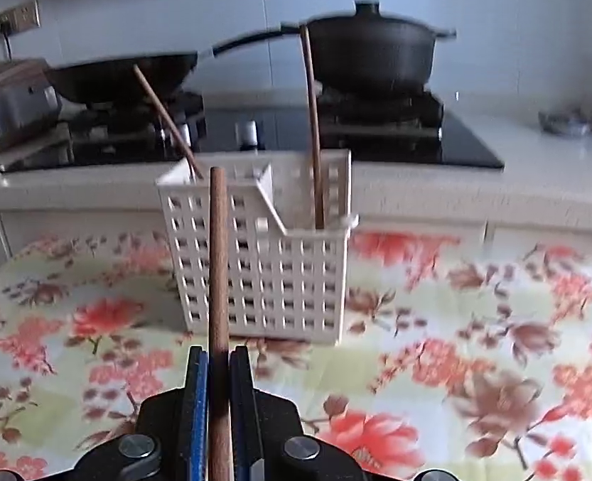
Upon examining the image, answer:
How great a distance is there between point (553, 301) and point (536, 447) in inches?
8.22

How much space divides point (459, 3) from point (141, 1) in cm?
79.0

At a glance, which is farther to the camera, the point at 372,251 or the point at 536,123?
the point at 536,123

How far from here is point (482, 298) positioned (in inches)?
16.99

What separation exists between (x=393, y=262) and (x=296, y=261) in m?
0.201

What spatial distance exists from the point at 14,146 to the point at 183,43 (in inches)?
19.45

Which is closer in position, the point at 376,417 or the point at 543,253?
the point at 376,417

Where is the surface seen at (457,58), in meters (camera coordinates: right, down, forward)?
(0.393, -0.421, 0.924)

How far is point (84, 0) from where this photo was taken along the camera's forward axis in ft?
3.219

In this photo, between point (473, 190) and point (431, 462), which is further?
point (473, 190)

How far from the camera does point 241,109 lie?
96.4 centimetres

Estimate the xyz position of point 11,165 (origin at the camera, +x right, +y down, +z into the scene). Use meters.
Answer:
(-0.507, -0.143, 0.664)

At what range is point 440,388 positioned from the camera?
32.1 centimetres

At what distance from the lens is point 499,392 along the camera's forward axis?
12.19 inches

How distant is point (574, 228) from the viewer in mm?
459

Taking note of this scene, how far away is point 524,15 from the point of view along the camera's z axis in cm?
84.1

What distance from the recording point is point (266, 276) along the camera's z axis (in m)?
0.350

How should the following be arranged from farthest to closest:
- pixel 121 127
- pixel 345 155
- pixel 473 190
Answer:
pixel 121 127 > pixel 473 190 > pixel 345 155

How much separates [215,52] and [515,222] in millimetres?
628

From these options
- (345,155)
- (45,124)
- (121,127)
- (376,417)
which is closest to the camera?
(376,417)

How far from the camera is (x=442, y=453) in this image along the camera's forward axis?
263mm

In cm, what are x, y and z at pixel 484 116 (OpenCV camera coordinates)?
(41.8, -26.7, 86.9)

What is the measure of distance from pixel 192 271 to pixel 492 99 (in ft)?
2.935
